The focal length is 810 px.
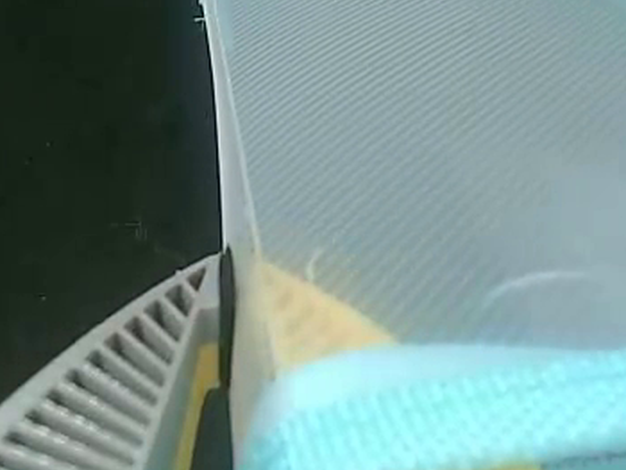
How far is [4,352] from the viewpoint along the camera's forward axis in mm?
272

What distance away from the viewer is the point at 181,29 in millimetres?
285

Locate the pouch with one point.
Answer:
[512, 145]

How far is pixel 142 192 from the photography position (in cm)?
28.1

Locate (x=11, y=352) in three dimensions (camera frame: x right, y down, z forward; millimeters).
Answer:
(-99, 38, 272)

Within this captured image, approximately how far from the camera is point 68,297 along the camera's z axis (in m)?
0.28

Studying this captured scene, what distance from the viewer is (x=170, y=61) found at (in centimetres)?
28.4

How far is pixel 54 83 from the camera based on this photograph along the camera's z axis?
286mm

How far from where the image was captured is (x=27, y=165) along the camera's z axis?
0.927 ft

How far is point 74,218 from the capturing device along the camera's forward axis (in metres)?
0.28
